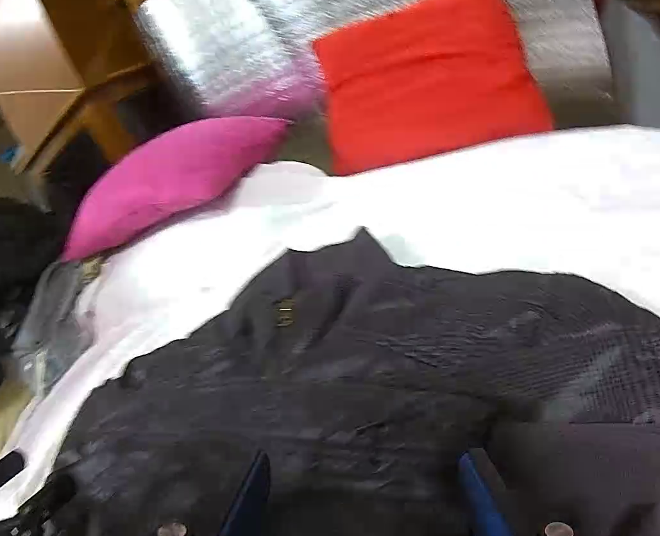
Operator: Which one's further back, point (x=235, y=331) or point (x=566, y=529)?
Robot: Point (x=235, y=331)
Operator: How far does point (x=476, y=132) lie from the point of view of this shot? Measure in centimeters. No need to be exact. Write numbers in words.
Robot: Fifty-eight centimetres
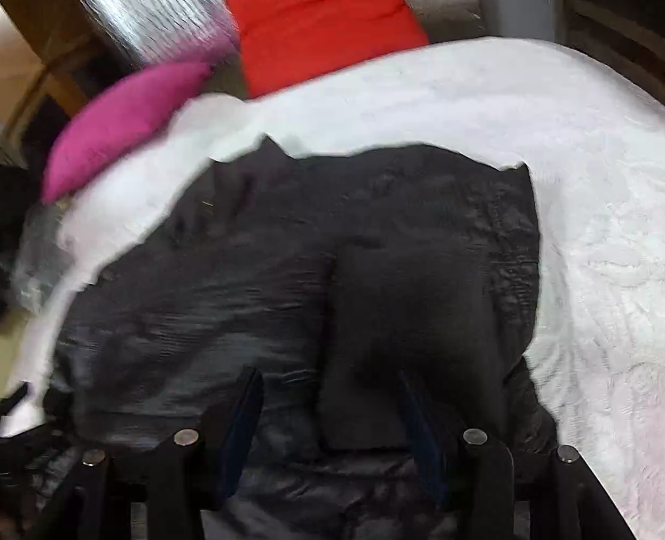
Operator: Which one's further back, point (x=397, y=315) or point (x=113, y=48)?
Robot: Point (x=113, y=48)
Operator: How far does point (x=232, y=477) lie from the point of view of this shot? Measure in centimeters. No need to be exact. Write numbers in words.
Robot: Seven centimetres
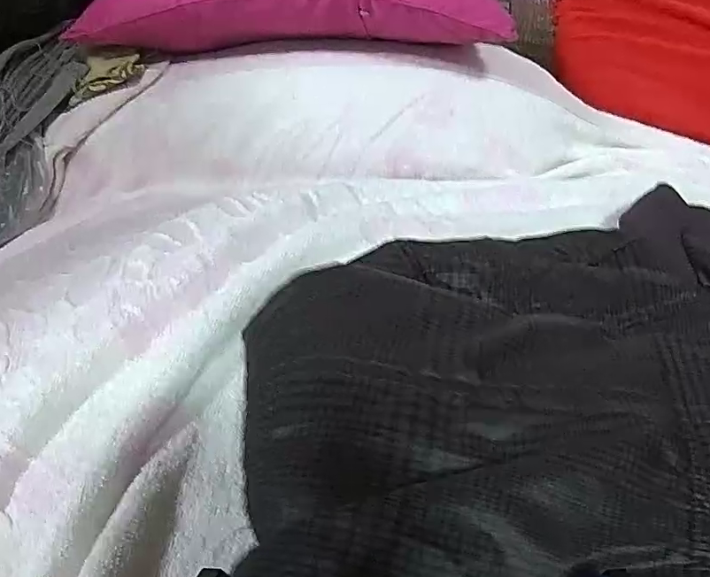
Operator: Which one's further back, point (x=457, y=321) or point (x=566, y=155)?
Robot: Point (x=566, y=155)
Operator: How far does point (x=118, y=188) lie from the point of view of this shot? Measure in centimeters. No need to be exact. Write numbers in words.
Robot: Forty-eight centimetres
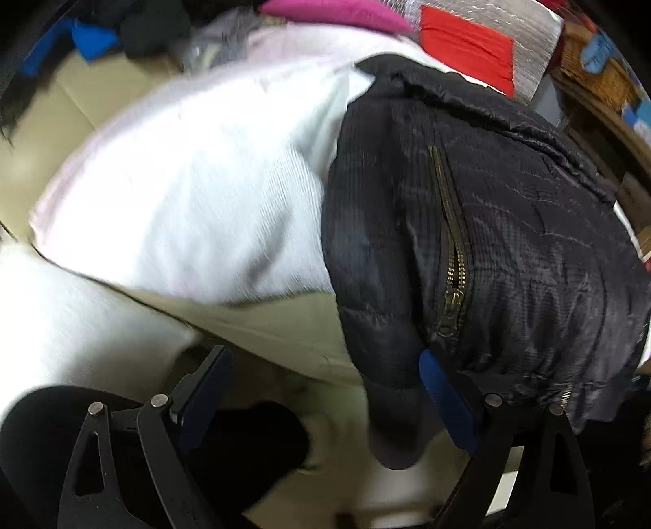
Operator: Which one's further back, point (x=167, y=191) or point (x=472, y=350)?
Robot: Point (x=167, y=191)
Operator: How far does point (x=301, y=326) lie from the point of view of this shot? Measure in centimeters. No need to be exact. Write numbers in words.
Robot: Fourteen centimetres
